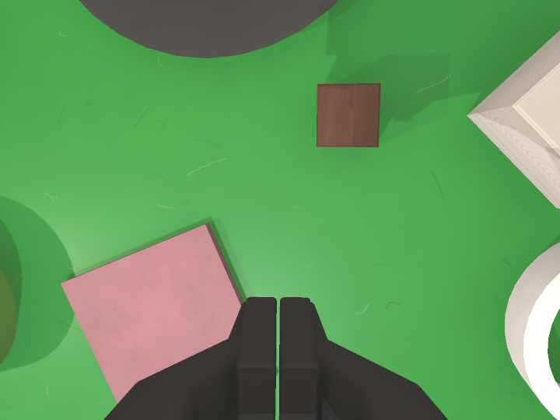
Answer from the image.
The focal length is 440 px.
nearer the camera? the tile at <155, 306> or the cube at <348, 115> The cube is nearer.
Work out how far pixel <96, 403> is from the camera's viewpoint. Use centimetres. Roughly 26.2 cm.
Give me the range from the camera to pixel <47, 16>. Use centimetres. The camera is 23.0 cm from pixel <47, 16>.
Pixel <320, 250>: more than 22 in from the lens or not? no
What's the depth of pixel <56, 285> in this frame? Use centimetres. 25.4 cm or so.
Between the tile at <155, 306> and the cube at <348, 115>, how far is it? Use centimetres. Roughly 14.4 cm in a straight line.
